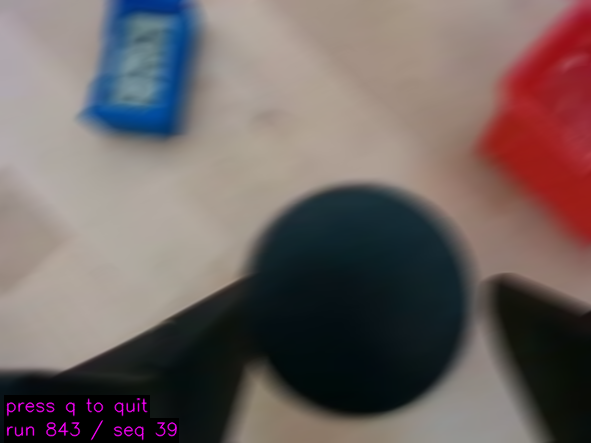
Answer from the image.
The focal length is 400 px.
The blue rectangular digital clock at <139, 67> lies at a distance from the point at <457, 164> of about 15.0 centimeters.
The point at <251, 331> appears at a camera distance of 7.7 centimeters.
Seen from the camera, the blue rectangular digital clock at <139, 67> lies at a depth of 18.2 centimeters.
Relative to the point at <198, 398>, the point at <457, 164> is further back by 11.1 centimeters.
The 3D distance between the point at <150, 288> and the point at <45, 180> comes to 6.8 centimeters.
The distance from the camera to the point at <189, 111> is 19.1 centimeters.
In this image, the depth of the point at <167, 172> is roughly 18.5 centimeters.
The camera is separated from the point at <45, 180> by 18.6 centimeters.
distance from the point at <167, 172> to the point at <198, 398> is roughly 13.2 centimeters
